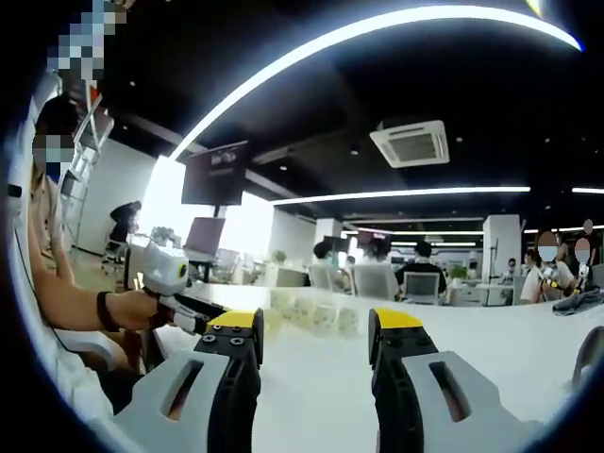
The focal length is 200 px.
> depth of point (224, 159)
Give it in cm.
101.8
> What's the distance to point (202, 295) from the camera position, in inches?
24.3
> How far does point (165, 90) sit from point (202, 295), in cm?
338.6
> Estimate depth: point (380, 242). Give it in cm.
172.2
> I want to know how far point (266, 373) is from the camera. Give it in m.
0.248
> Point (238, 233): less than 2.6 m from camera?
No.
